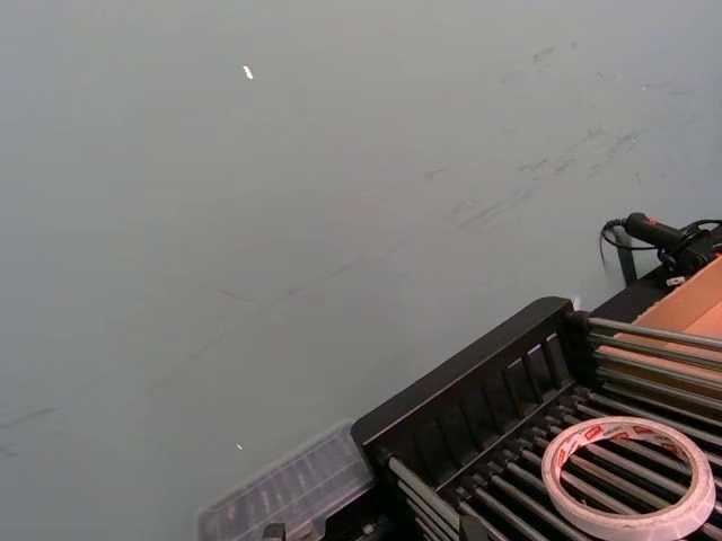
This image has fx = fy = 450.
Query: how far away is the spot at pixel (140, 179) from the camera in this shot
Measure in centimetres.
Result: 36 cm
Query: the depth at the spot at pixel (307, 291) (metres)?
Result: 0.44 m
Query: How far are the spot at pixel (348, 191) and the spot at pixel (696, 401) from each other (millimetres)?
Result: 328 mm
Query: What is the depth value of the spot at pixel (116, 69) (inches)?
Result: 13 in
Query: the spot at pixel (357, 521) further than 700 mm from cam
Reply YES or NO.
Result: NO
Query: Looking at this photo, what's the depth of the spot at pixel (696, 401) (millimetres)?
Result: 330 mm
